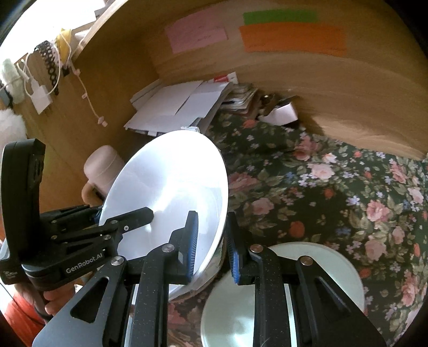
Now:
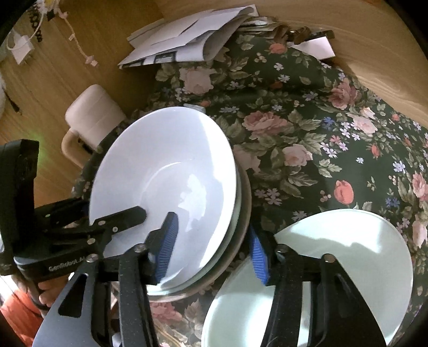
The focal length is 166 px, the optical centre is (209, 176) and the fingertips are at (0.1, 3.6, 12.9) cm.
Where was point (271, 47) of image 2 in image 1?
[245, 123]
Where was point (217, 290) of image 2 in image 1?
[206, 299]
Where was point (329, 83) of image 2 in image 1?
[291, 143]
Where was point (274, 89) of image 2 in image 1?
[248, 152]
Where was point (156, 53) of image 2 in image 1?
[157, 129]
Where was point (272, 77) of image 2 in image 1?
[246, 146]
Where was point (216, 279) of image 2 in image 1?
[207, 292]
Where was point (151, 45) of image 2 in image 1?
[152, 117]
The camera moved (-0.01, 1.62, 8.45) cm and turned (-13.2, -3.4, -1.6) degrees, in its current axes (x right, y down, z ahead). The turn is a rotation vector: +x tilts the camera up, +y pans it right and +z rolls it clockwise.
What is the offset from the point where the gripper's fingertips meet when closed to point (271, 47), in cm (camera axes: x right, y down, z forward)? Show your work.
Same point in image 1: (245, 123)
Lens distortion: too large to triangulate
Estimated depth: about 14.7 cm
Right of the camera: about 7.8 cm
Down from the camera: about -16.2 cm
From the fingertips = (right, down, depth) - fingertips = (7.8, -16.2, 14.7) - (0.1, 3.6, 12.9) = (7.7, -19.8, 1.8) cm
Would closing now pinch that exact spot? no
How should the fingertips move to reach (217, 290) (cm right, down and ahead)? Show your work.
Same point in image 1: (206, 299)
Lens distortion: too large to triangulate
Estimated depth: about 11.9 cm
Right of the camera: about 0.7 cm
Down from the camera: about 9.9 cm
From the fingertips = (right, down, depth) - fingertips = (0.7, 9.9, 11.9) - (0.1, 3.6, 12.9) = (0.6, 6.3, -1.0) cm
Would closing now pinch that exact spot? no
